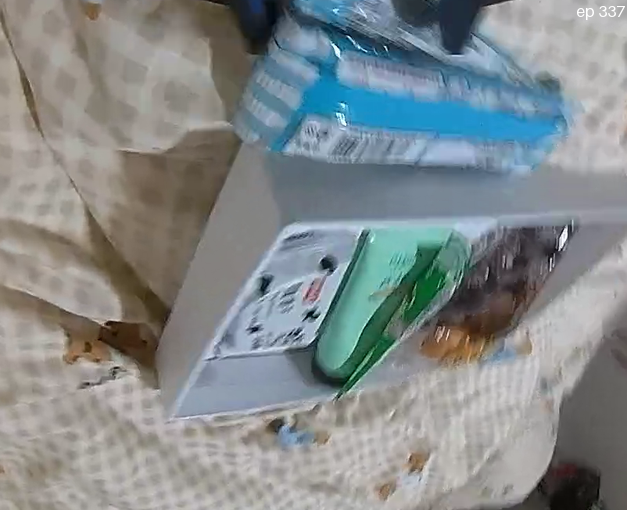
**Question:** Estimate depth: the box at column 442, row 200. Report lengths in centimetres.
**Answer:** 15.5 centimetres

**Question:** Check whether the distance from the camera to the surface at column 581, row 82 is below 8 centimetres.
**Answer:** no

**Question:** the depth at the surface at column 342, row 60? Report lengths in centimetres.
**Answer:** 10.2 centimetres

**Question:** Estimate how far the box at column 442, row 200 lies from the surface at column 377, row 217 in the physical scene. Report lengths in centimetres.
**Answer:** 3.1 centimetres

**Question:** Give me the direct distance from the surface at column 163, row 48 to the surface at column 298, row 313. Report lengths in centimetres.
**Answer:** 14.0 centimetres

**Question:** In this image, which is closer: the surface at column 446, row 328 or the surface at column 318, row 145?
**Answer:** the surface at column 318, row 145

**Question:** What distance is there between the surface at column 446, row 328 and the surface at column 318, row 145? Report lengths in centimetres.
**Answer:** 22.6 centimetres

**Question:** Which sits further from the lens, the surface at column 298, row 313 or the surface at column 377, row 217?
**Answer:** the surface at column 298, row 313

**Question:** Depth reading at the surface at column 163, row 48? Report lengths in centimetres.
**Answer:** 11.7 centimetres

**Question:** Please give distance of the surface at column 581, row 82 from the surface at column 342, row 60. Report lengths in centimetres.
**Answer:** 13.8 centimetres

